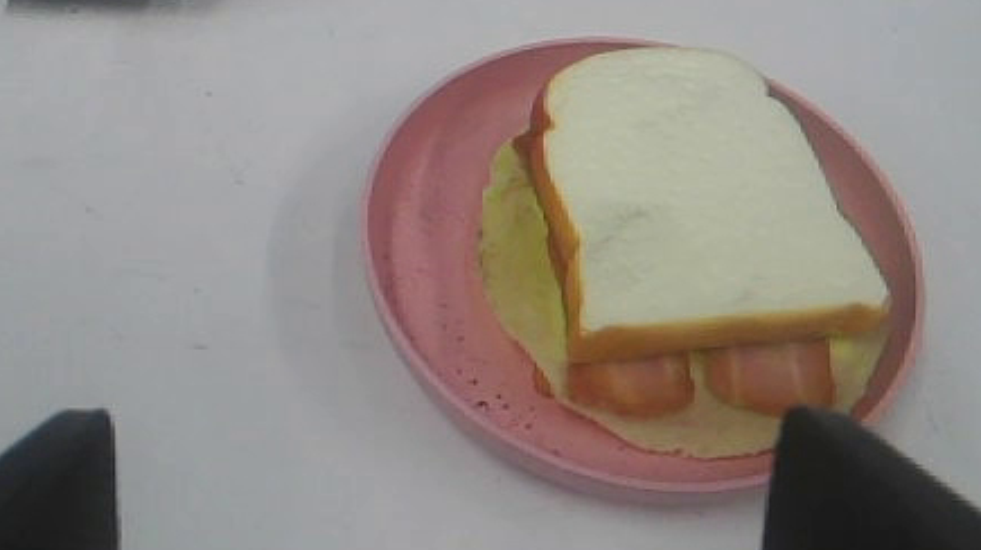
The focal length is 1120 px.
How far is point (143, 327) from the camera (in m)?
0.418
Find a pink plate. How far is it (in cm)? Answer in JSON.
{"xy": [429, 174], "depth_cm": 45.5}
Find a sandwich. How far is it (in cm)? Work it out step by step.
Location: (684, 285)
Opposite edges: (518, 341), (822, 174)
Apparent span = sqrt((822 - 518)^2 + (341 - 174)^2) = 347 px
Physical span: about 12.6 cm
Distance from the camera = focal length * physical span / apparent span = 1120 * 12.6 / 347 = 40.7 cm
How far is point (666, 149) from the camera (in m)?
0.414
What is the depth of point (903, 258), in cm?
42.2
